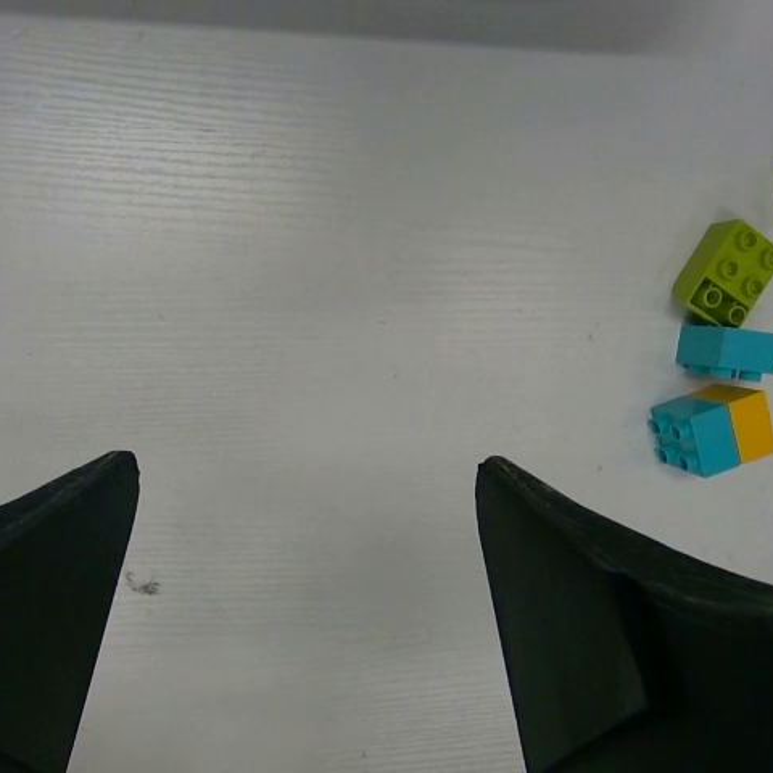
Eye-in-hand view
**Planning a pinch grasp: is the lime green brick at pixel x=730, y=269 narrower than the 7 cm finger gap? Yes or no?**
Yes

